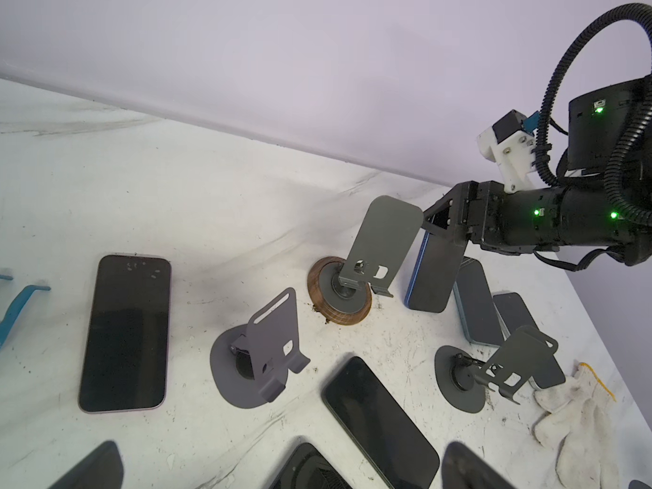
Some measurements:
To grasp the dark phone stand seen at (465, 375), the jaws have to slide right.
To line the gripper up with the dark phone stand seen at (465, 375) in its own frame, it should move 24.3 cm to the right and 21.7 cm down.
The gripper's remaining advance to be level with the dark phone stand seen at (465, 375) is 26.8 cm.
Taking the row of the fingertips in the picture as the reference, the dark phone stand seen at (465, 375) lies above it.
